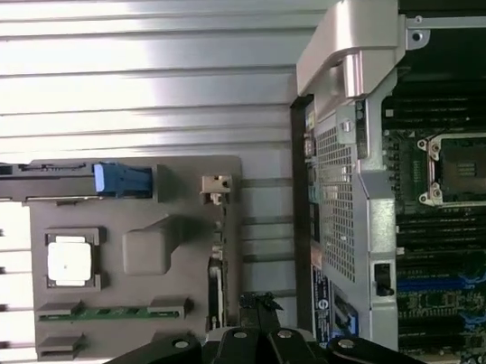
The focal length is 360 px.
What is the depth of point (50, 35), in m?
0.369
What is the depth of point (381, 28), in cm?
20.8
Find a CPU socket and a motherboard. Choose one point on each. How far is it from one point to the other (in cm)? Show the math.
CPU socket: pixel (471, 170), depth ≈ 36.3 cm
Motherboard: pixel (456, 136), depth ≈ 36.2 cm
Offset across the image ≈ 3.8 cm
Depth offset = 36.3 - 36.2 = 0.1 cm
Distance = sqrt(offset across the image^2 + depth offset^2) = sqrt(3.8^2 + 0.1^2) = 3.8 cm
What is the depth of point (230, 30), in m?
0.373
